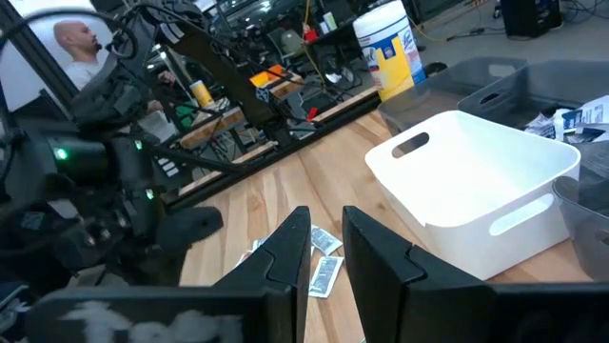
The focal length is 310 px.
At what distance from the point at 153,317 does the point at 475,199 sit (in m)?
0.398

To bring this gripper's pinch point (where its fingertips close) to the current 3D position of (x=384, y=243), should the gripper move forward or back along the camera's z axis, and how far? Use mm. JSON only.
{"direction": "back", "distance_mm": 33}

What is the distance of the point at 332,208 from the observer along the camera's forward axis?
49.7cm

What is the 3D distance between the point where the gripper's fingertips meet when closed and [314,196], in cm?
44.7

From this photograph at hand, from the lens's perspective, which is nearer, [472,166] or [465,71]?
[472,166]

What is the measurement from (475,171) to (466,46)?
3795 mm

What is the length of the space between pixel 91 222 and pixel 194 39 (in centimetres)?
37.6

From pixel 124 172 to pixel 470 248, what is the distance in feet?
1.112

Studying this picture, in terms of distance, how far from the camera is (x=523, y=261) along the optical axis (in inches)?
11.02

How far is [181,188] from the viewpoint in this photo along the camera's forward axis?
2.916ft

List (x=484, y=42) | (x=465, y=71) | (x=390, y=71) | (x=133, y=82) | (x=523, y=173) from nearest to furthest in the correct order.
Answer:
1. (x=523, y=173)
2. (x=133, y=82)
3. (x=465, y=71)
4. (x=390, y=71)
5. (x=484, y=42)

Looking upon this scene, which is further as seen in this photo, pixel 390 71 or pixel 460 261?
pixel 390 71

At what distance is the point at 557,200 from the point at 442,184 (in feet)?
0.610

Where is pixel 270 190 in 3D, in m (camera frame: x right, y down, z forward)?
(-0.070, 0.039, 0.664)

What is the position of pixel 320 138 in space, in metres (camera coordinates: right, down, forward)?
(0.042, -0.083, 0.786)

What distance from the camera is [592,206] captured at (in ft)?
0.938

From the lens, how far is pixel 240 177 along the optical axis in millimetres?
796

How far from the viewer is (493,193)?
0.359 m

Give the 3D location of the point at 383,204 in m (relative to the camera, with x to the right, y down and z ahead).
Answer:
(0.114, 0.047, 0.445)

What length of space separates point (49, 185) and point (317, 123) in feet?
2.023

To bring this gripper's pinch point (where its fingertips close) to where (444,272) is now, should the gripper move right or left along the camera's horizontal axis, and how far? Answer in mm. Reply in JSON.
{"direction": "right", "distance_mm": 18}

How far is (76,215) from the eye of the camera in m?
0.299

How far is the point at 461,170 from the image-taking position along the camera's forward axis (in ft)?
1.347

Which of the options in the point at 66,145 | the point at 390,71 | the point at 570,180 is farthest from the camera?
the point at 390,71

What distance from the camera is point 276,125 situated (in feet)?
2.509

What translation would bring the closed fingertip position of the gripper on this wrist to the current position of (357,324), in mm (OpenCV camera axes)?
(42, 131, 194)

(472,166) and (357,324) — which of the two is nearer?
(357,324)
